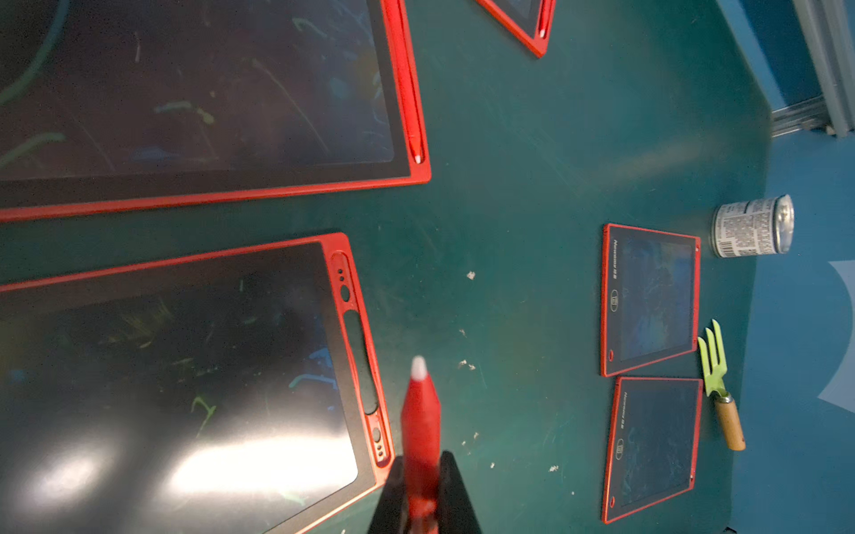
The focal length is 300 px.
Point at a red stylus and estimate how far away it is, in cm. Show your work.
Pixel: (420, 416)
Edges: (402, 437), (440, 437)
Size in pixels = 440 - 402 = 38 px
Physical size: about 1.1 cm
Distance = focal length * physical size / size in pixels = 300 * 1.1 / 38 = 8.7 cm
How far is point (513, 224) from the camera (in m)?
0.229
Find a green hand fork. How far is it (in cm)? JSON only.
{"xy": [716, 369], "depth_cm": 43.5}
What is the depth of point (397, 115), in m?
0.177
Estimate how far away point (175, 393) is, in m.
0.130
